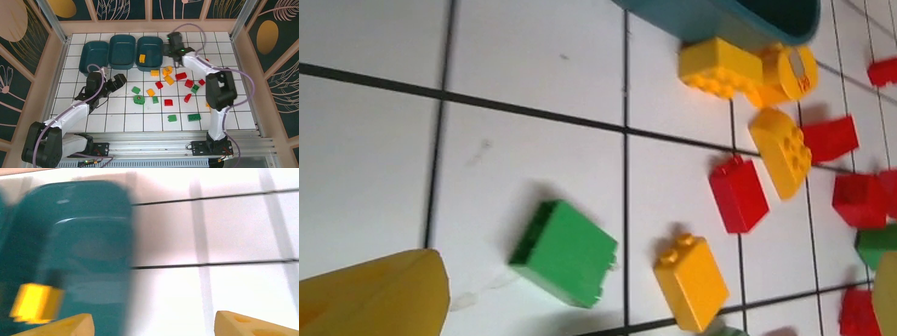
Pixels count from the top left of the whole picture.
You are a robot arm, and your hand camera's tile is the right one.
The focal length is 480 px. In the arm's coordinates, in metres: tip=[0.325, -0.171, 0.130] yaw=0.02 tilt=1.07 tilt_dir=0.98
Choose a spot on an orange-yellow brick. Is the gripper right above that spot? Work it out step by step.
Orange-yellow brick: pixel (690, 279)
Spot straight below the gripper: (415, 270)
Offset right in the image ≈ 0.135 m
Offset up in the image ≈ -0.004 m
Image right, in the arm's axes = (cos(yaw), sin(yaw)) = (cos(0.02), sin(0.02)) = (1.000, 0.020)
Image up, in the arm's axes = (-sin(yaw), cos(yaw)) = (-0.020, 1.000)
Move = offset right × image right + offset up × image up = 0.135 × (1.000, 0.020) + (-0.004) × (-0.020, 1.000) = (0.135, -0.001) m
New position = tip + move = (0.325, -0.171) + (0.135, -0.001) = (0.460, -0.172) m
Distance to move = √(0.135² + (-0.001)²) = 0.135 m
Lined up (within 0.02 m)? 0.135 ≥ 0.02, so no
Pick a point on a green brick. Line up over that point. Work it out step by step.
Green brick: pixel (566, 252)
Spot straight below the gripper: (415, 270)
Offset right in the image ≈ 0.055 m
Offset up in the image ≈ 0.008 m
Image right, in the arm's axes = (cos(yaw), sin(yaw)) = (cos(0.02), sin(0.02)) = (1.000, 0.020)
Image up, in the arm's axes = (-sin(yaw), cos(yaw)) = (-0.020, 1.000)
Move = offset right × image right + offset up × image up = 0.055 × (1.000, 0.020) + 0.008 × (-0.020, 1.000) = (0.055, 0.009) m
New position = tip + move = (0.325, -0.171) + (0.055, 0.009) = (0.380, -0.162) m
Distance to move = √(0.055² + 0.009²) = 0.056 m
Already lined up (within 0.02 m)? 0.056 ≥ 0.02, so no
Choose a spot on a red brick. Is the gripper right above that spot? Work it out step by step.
Red brick: pixel (737, 194)
Spot straight below the gripper: (415, 270)
Offset right in the image ≈ 0.179 m
Offset up in the image ≈ 0.045 m
Image right, in the arm's axes = (cos(yaw), sin(yaw)) = (cos(0.02), sin(0.02)) = (1.000, 0.020)
Image up, in the arm's axes = (-sin(yaw), cos(yaw)) = (-0.020, 1.000)
Move = offset right × image right + offset up × image up = 0.179 × (1.000, 0.020) + 0.045 × (-0.020, 1.000) = (0.178, 0.049) m
New position = tip + move = (0.325, -0.171) + (0.178, 0.049) = (0.503, -0.122) m
Distance to move = √(0.178² + 0.049²) = 0.185 m
Lined up (within 0.02 m)? 0.185 ≥ 0.02, so no
